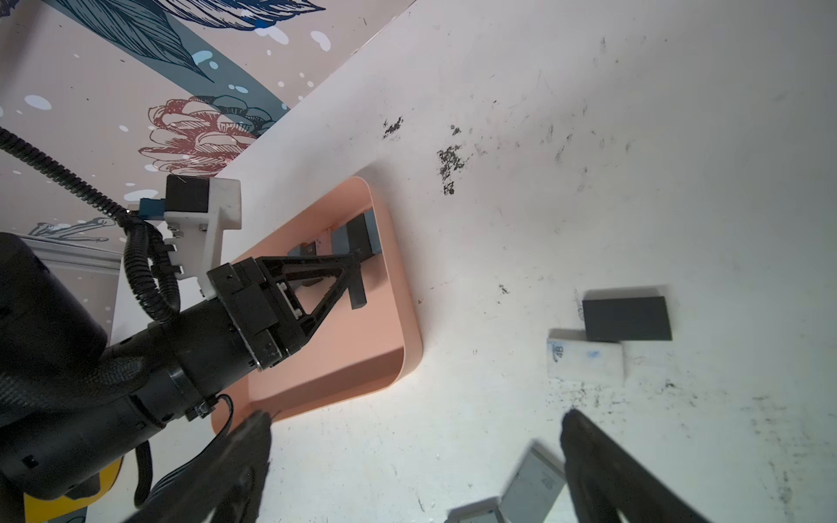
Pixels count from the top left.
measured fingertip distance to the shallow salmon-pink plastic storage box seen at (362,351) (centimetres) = 20.8
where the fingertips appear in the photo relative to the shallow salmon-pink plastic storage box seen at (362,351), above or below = below
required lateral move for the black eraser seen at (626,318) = right
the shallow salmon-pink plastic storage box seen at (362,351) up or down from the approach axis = down
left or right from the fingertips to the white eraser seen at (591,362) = right
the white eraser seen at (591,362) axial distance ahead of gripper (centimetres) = 8.1
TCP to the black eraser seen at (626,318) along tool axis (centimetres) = 8.9
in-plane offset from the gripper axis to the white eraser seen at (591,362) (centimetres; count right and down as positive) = (11.2, 5.3)
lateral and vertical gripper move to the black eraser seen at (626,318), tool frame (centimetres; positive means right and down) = (13.2, 2.7)
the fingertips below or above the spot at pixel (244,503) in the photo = above
